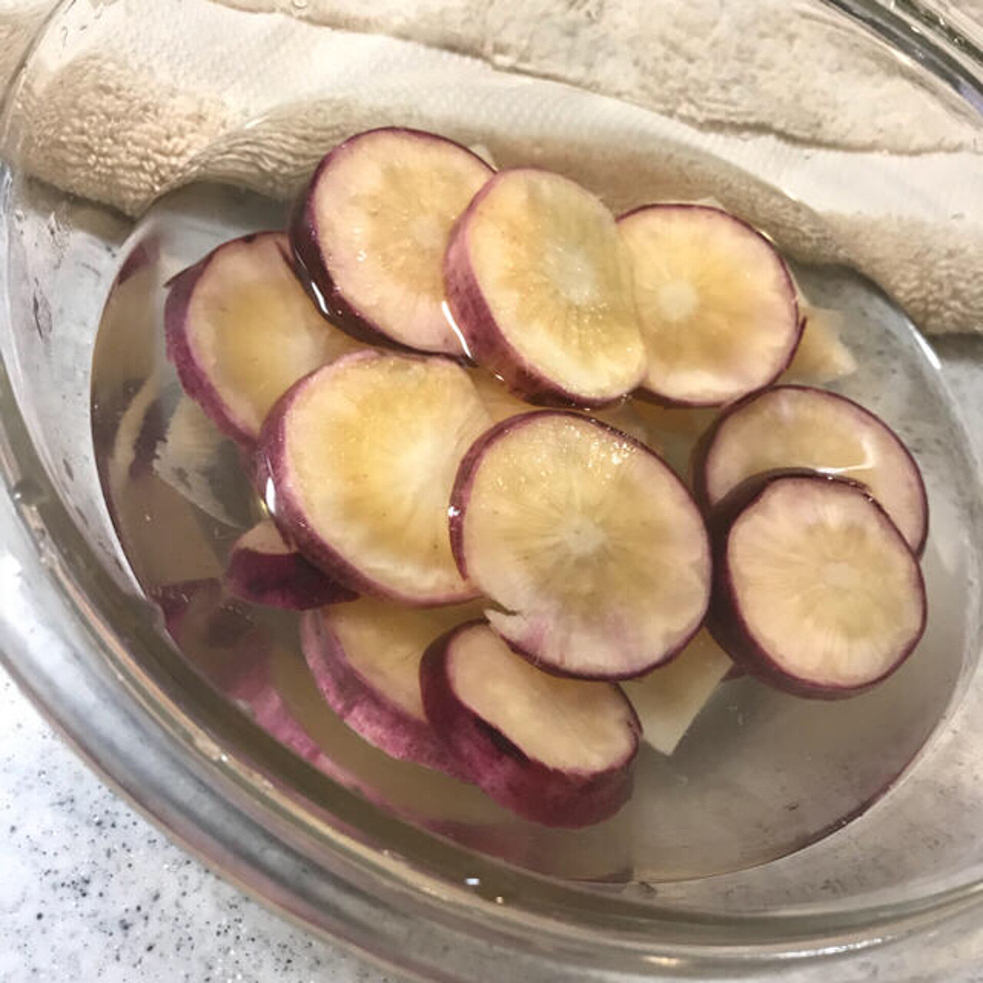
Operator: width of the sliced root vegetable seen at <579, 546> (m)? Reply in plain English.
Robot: Best guess: 0.049 m.
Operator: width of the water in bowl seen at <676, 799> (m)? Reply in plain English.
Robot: Best guess: 0.166 m.
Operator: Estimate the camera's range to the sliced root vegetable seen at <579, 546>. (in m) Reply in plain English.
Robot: The camera is 0.274 m from the sliced root vegetable seen at <579, 546>.
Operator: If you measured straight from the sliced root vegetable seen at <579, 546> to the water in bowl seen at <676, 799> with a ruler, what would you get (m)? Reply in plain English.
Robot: My estimate is 0.055 m.
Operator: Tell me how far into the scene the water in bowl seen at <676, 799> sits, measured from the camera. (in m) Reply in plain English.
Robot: Roughly 0.294 m from the viewpoint.
